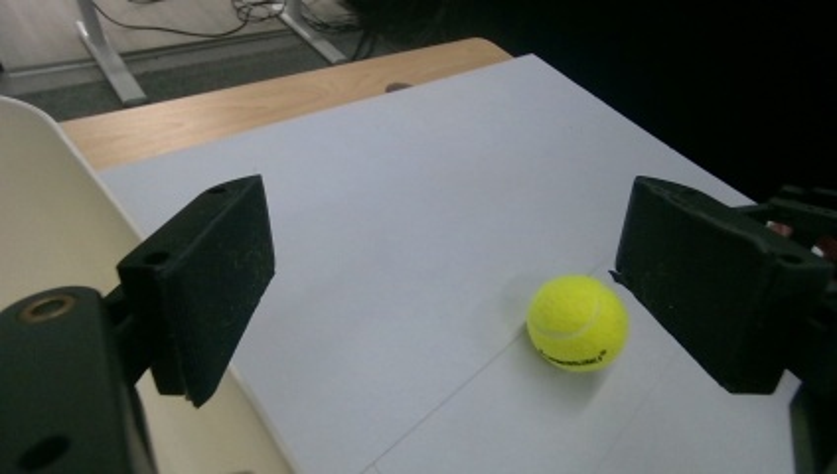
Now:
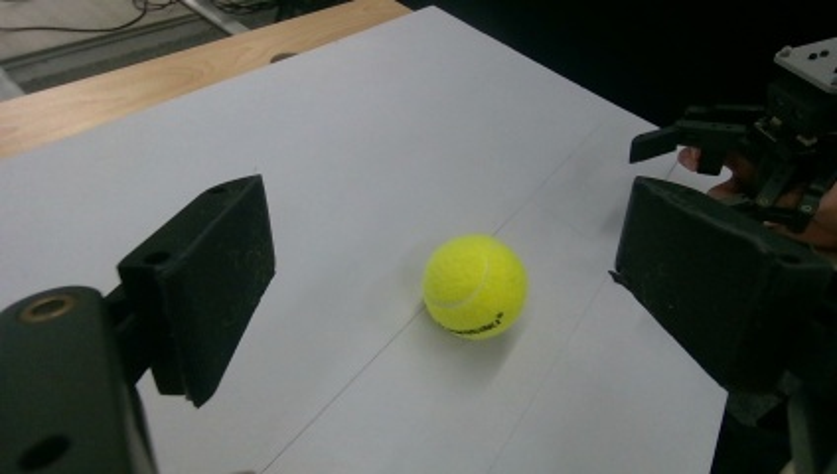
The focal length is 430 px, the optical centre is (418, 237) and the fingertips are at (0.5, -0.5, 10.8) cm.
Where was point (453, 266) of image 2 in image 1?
[565, 301]
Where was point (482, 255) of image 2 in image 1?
[593, 295]
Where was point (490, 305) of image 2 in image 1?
[596, 341]
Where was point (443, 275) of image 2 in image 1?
[554, 308]
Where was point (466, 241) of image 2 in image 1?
[578, 281]
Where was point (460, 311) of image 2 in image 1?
[568, 342]
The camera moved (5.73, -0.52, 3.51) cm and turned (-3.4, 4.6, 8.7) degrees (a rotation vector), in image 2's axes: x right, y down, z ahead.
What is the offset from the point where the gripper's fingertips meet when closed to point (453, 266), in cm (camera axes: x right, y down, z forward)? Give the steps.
Match in image 1: (565, 301)
Lens distortion: small
Corrected for the turn = (565, 301) rotated by (3.4, -4.6, -8.7) degrees = (533, 254)
Parallax in x = 533 − 453 = 80 px
Pixels from centre = 533 − 418 = 115 px
Depth = (focal length × move right − pixels from centre × move ahead) / parallax = (430 × 5.73 − 115 × 3.51) / 80 = (2463.9 − 403.65) / 80 = 2060.25 / 80 = 25.8 cm
Right of the camera = (x − centre x) × depth / focal length = (453 − 418) × 25.8 / 430 = 2.1 cm
Down from the camera = (y − centre y) × depth / focal length = (266 − 237) × 25.8 / 430 = 1.7 cm
Offset = (right, down, depth) − fingertips = (2.1, 1.7, 25.8) − (0.5, -0.5, 10.8) = (1.6, 2.2, 15.0) cm
Is that point where the fingertips would close? no
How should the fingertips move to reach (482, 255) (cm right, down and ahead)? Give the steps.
Match in image 1: (593, 295)
Lens distortion: small
Corrected for the turn = (593, 295) rotated by (3.4, -4.6, -8.7) degrees = (558, 244)
Parallax in x = 558 − 482 = 76 px
Pixels from centre = 558 − 418 = 140 px
Depth = (focal length × move right − pixels from centre × move ahead) / parallax = (430 × 5.73 − 140 × 3.51) / 76 = (2463.9 − 491.4) / 76 = 1972.5 / 76 = 26.0 cm
Right of the camera = (x − centre x) × depth / focal length = (482 − 418) × 26.0 / 430 = 3.9 cm
Down from the camera = (y − centre y) × depth / focal length = (255 − 237) × 26.0 / 430 = 1.1 cm
Offset = (right, down, depth) − fingertips = (3.9, 1.1, 26.0) − (0.5, -0.5, 10.8) = (3.4, 1.6, 15.2) cm
Is that point where the fingertips would close? no
